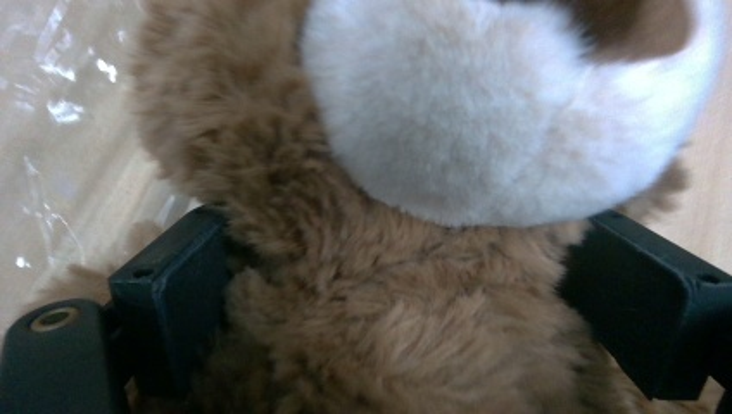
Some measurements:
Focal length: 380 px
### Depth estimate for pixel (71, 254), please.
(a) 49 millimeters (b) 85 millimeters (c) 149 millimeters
c

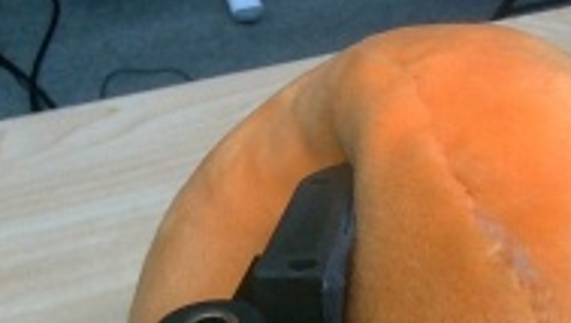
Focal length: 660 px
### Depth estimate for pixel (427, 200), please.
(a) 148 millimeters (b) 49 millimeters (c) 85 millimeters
c

